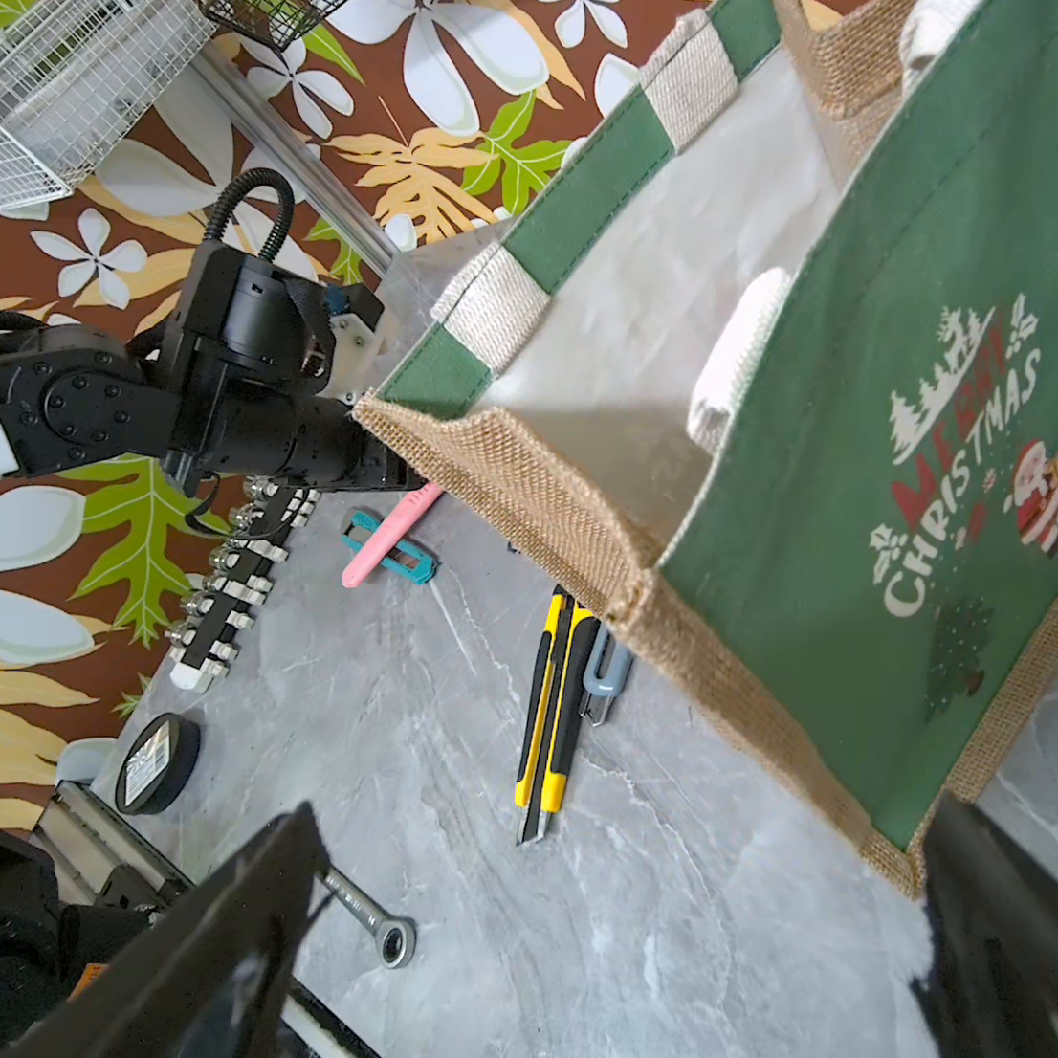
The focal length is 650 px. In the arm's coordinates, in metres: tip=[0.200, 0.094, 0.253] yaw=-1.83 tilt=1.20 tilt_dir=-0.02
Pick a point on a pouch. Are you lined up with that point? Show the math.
Pouch: pixel (933, 408)
Where the gripper would land if lowered vertically: (915, 967)
Error right in the picture: about 0.067 m
Error up in the picture: about 0.124 m
Picture right, in the arm's axes = (cos(yaw), sin(yaw)) = (cos(-1.83), sin(-1.83)) = (-0.256, -0.967)
Picture up, in the arm's axes = (-sin(yaw), cos(yaw)) = (0.967, -0.256)
Move = error right * picture right + error up * picture up = 0.067 * (-0.256, -0.967) + 0.124 * (0.967, -0.256) = (0.103, -0.097) m
New position = tip + move = (0.200, 0.094) + (0.103, -0.097) = (0.303, -0.003) m
Length of the move = sqrt(0.103^2 + (-0.097)^2) = 0.141 m
Lined up (within 0.02 m)? 0.141 >= 0.02, so no
